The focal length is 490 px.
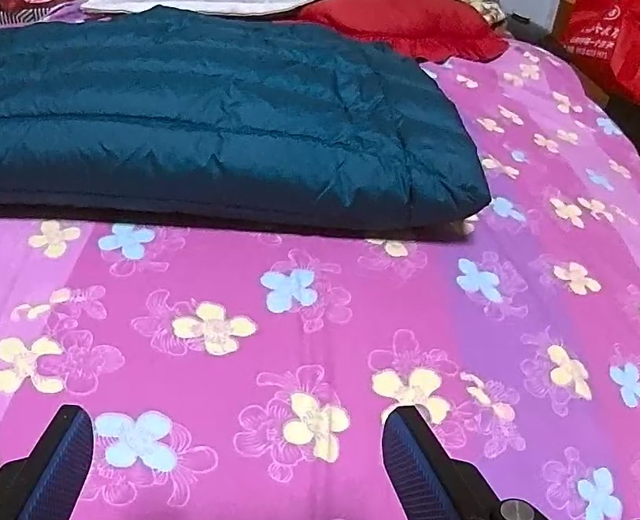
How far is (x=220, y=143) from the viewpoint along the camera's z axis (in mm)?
307

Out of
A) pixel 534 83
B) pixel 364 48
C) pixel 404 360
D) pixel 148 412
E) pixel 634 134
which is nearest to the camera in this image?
pixel 148 412

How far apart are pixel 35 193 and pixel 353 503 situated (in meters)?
0.283

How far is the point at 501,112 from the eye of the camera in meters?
0.614

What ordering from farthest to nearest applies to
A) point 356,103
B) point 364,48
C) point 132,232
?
point 364,48 > point 356,103 > point 132,232

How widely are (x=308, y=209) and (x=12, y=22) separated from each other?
91.2 cm

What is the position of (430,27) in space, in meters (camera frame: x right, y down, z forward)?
(0.197, -0.382, 0.732)

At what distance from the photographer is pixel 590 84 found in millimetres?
1082

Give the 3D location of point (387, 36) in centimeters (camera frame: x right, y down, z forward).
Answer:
(11.4, -33.7, 68.2)

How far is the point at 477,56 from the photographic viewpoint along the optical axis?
77.3 cm

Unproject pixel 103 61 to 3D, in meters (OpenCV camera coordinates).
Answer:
(-0.162, -0.158, 0.329)

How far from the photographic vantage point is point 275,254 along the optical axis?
0.327 m

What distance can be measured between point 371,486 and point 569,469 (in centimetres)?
12.6

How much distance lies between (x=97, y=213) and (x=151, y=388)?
158 millimetres

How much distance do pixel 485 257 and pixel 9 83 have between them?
1.295 feet

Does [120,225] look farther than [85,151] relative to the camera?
Yes

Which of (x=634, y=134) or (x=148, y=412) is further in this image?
(x=634, y=134)

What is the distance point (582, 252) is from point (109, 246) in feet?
1.302

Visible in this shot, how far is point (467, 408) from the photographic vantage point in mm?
262

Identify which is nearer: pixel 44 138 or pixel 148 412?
pixel 148 412

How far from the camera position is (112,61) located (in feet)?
1.087

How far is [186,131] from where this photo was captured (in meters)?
0.303

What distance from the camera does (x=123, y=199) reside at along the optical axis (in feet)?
1.008
